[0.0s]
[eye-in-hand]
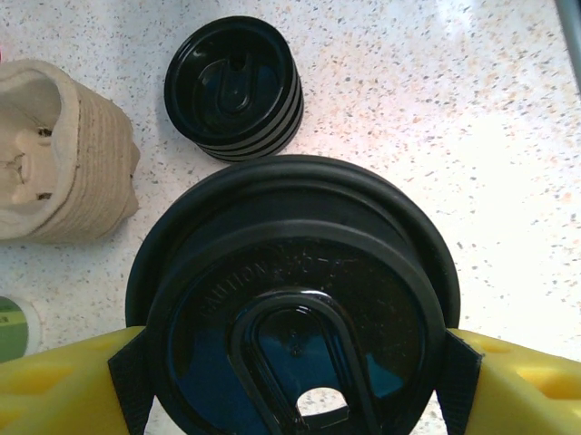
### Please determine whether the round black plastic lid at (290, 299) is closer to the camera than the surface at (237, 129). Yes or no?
Yes.

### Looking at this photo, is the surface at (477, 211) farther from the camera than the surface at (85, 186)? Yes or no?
Yes.

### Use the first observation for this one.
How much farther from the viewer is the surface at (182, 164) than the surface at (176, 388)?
Approximately 20.0 centimeters.

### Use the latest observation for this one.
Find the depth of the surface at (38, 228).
Looks like 19.8 centimeters.

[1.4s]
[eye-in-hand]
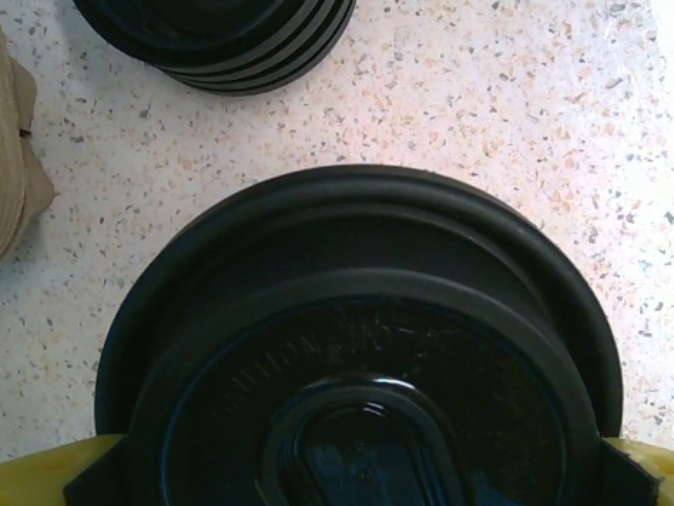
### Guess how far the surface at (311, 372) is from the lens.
Maybe 8.1 centimeters.

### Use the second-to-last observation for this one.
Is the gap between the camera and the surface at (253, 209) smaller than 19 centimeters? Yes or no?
Yes.

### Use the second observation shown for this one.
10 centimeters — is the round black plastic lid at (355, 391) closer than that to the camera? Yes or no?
Yes.

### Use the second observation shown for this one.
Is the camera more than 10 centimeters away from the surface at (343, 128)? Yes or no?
Yes.

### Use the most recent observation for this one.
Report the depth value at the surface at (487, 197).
Roughly 9.4 centimeters from the viewpoint.

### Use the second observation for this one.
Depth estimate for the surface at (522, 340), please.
Somewhere near 7.8 centimeters.

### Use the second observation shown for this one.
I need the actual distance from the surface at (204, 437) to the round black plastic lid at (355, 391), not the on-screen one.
Roughly 2.4 centimeters.

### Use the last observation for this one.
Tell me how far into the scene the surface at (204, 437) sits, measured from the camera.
Roughly 8.4 centimeters from the viewpoint.

